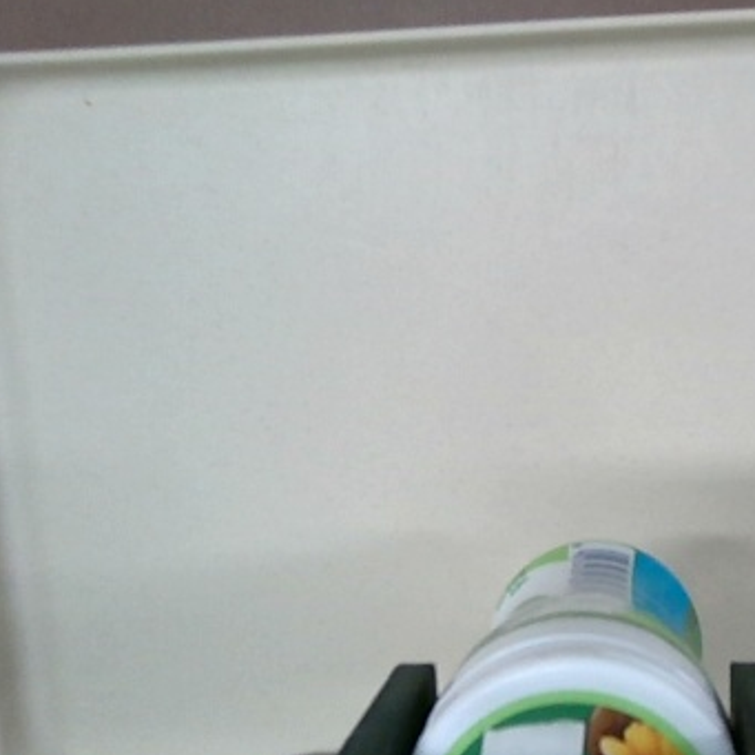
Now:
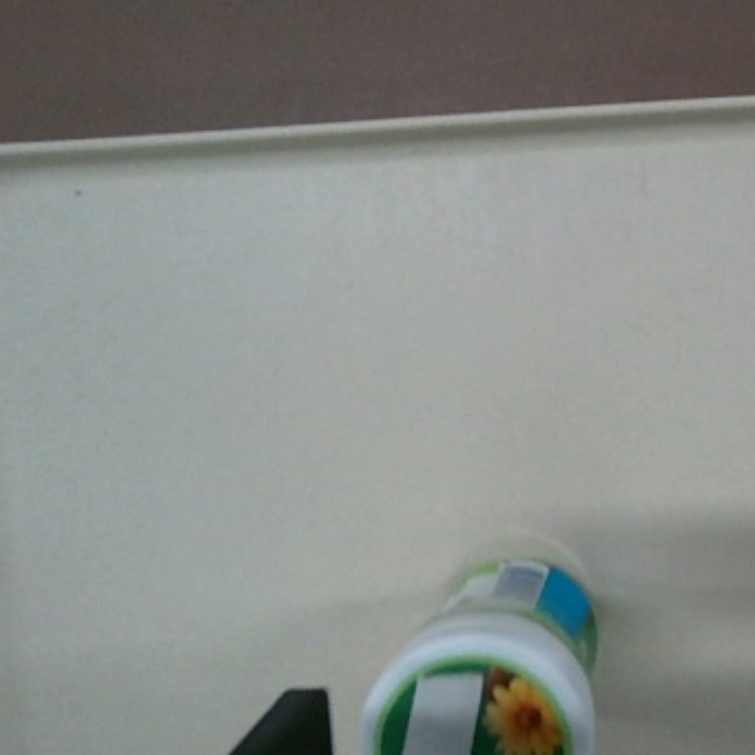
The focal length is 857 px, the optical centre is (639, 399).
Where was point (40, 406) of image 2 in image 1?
[57, 308]
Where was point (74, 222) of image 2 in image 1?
[84, 131]
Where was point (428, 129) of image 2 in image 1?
[418, 42]
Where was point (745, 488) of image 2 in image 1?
[723, 406]
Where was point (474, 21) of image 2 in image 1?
out of view
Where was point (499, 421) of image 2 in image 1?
[485, 334]
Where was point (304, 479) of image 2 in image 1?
[300, 384]
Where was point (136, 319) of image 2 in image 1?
[143, 227]
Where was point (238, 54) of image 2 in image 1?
out of view
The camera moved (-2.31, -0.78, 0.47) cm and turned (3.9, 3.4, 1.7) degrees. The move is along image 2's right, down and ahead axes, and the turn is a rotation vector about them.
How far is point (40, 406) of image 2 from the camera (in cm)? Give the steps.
Same point in image 1: (57, 308)
Lens distortion: too large to triangulate
Depth by eye ≈ 27.4 cm
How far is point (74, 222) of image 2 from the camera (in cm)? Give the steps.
Same point in image 1: (84, 131)
Lens distortion: too large to triangulate
Depth by eye ≈ 27.1 cm
